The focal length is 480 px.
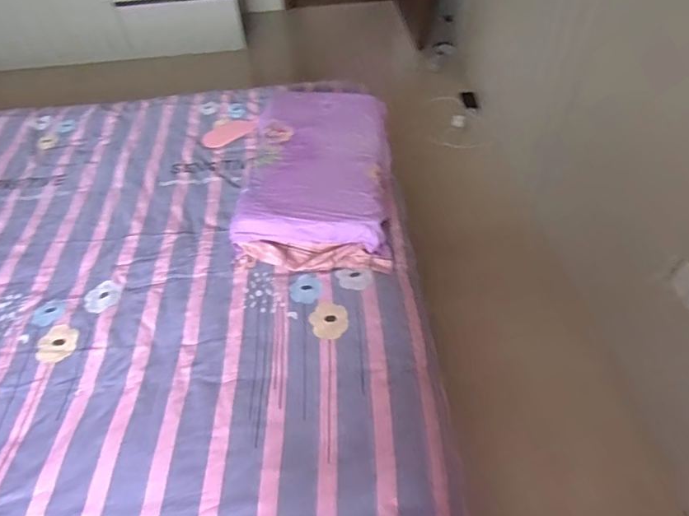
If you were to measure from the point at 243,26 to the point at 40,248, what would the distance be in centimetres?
185.1

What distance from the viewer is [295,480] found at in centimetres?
79.6

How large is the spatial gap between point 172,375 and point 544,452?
1596mm

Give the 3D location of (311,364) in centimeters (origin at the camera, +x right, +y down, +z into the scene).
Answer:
(-6.3, 20.7, 92.3)

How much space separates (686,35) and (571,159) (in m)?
0.558

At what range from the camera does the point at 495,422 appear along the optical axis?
6.666ft

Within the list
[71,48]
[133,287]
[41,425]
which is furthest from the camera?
[71,48]

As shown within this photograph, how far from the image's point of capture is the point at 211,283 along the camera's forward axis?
3.482 ft

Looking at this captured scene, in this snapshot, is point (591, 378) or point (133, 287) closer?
point (133, 287)

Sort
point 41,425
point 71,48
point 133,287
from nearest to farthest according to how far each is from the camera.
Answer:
1. point 41,425
2. point 133,287
3. point 71,48

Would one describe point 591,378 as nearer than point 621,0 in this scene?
No

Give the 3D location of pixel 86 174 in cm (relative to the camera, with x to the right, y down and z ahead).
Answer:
(-71.8, -23.1, 132.8)

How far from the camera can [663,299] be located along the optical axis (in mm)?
1665

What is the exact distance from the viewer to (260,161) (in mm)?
1189

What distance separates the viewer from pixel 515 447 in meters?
1.973

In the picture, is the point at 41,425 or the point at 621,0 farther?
the point at 621,0

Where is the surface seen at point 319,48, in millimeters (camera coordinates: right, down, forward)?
(-142, -1182, 2698)

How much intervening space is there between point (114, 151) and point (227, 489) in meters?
1.036

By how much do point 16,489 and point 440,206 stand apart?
1737 millimetres

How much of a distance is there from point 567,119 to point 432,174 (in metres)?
0.586

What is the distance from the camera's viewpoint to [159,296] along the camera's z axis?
1.046 meters

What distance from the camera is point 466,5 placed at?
217.8 centimetres

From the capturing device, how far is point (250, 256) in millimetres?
1091
